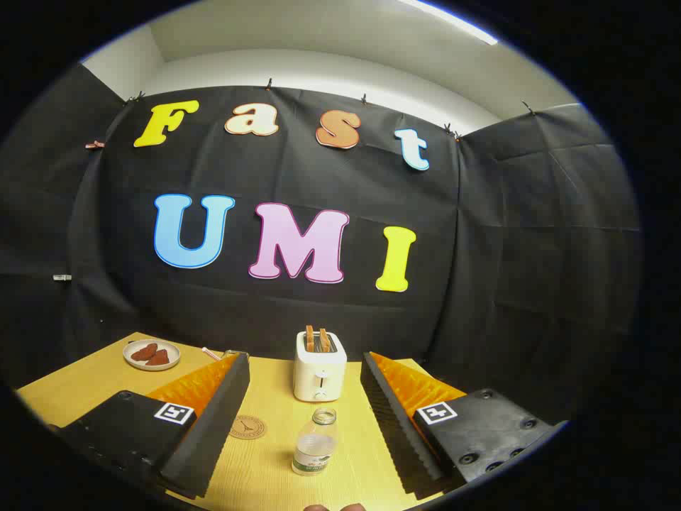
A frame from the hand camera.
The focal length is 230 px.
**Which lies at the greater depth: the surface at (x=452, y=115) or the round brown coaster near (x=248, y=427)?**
The surface at (x=452, y=115)

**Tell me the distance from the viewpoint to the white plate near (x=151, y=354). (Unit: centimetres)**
49.3 cm

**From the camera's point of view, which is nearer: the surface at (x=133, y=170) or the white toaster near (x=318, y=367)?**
The white toaster near (x=318, y=367)

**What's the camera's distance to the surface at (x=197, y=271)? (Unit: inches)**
28.8 in

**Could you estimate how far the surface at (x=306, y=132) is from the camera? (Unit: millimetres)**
875 mm

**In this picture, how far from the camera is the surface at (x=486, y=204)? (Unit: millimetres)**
1001 mm

